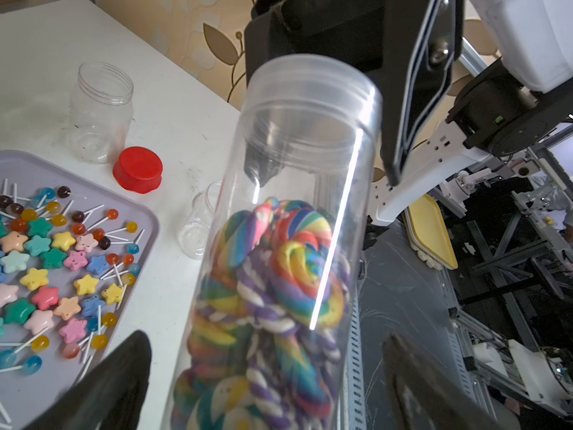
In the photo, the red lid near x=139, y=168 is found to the left of the gripper.
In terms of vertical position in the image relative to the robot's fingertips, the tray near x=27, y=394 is further down.
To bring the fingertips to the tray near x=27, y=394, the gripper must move 228 mm to the left, 175 mm down and 76 mm forward.
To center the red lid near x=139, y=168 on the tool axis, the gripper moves 203 mm to the left and 55 mm down.
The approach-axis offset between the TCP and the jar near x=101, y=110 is 284 mm.
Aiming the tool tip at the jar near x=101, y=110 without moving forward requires 216 mm to the left and 34 mm up.
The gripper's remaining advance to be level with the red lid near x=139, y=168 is 321 mm.
